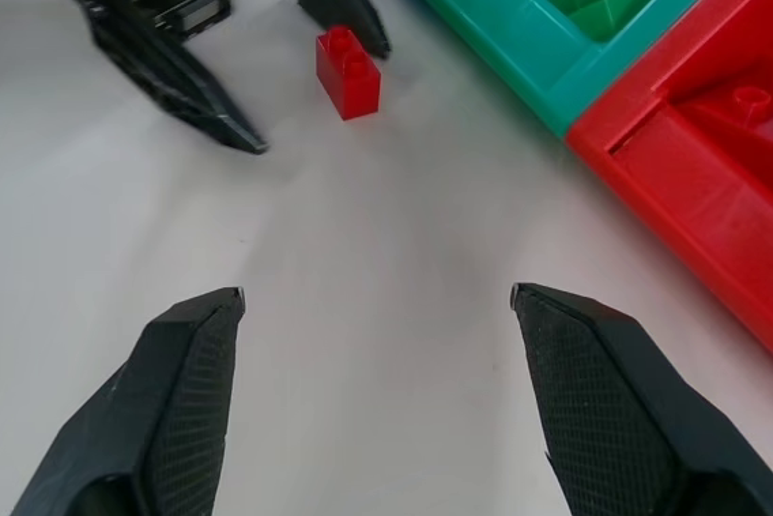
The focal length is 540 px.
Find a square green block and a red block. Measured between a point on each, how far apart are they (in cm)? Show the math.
Square green block: at (560, 17), depth ~ 18.8 cm
Red block: at (349, 72), depth ~ 20.7 cm
Gap in the image plane ~ 7.5 cm
Depth gap = 20.7 - 18.8 = 1.9 cm
Total distance = sqrt(gap in the image plane**2 + depth gap**2) = sqrt(7.5**2 + 1.9**2) = 7.7 cm
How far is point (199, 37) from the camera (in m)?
0.240
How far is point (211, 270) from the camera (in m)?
0.180
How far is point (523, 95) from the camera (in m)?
0.198
